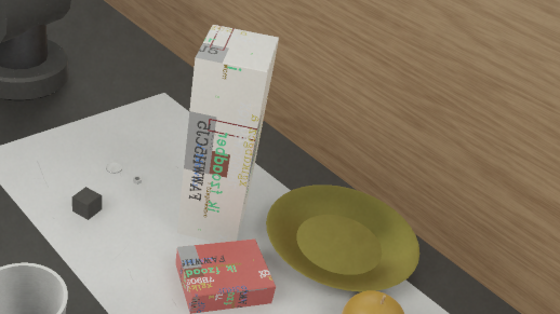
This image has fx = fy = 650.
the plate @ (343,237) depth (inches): 29
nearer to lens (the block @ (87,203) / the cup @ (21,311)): cup
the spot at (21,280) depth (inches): 20
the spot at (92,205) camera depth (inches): 27
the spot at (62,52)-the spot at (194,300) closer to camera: spot at (194,300)
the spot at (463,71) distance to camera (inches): 39
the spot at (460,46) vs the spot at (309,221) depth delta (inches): 9
